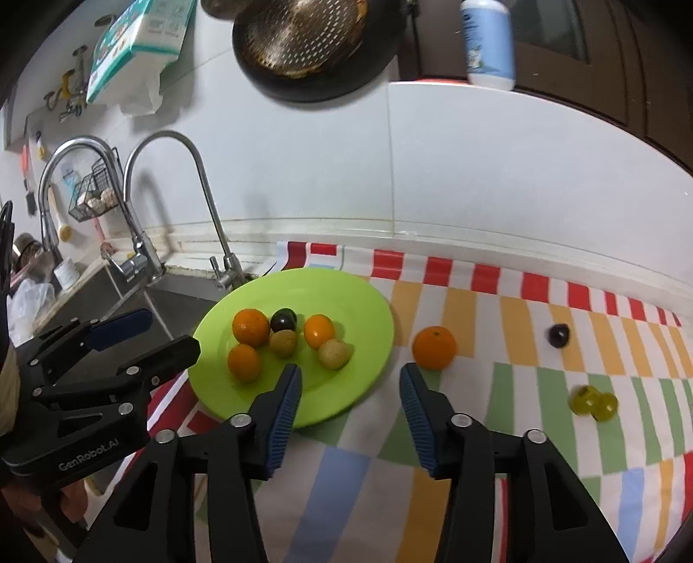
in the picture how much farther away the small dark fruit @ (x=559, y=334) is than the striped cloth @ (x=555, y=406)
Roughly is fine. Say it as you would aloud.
four centimetres

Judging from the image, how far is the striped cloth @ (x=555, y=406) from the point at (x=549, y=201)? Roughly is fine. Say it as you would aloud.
twenty-four centimetres

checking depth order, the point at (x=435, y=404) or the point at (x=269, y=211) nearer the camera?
the point at (x=435, y=404)

